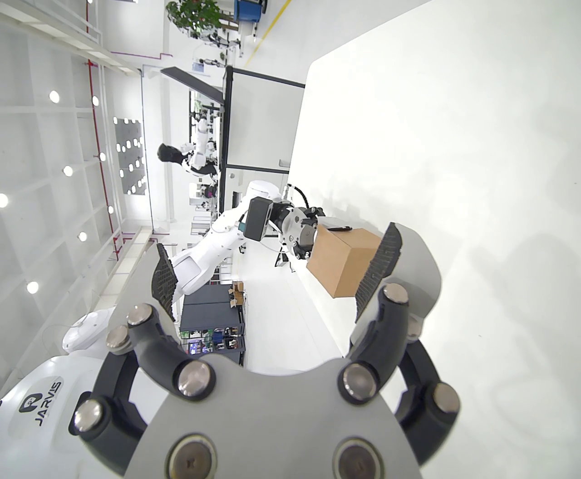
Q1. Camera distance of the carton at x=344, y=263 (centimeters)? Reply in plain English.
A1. Measured from the camera, the carton at x=344, y=263 is 28.3 cm away.

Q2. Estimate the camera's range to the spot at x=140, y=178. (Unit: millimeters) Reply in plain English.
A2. In this image, the depth of the spot at x=140, y=178 is roughly 6209 mm.

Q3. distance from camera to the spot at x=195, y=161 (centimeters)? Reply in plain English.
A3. The estimated depth of the spot at x=195, y=161 from the camera is 191.8 cm.

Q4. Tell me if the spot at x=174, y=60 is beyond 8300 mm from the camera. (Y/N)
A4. N

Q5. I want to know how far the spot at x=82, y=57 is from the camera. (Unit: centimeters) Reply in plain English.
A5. Relative to the camera, the spot at x=82, y=57 sits at a depth of 484.3 cm.

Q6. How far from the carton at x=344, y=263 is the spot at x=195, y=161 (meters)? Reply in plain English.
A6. distance from the spot at x=195, y=161 to the carton at x=344, y=263 is roughly 1.955 m

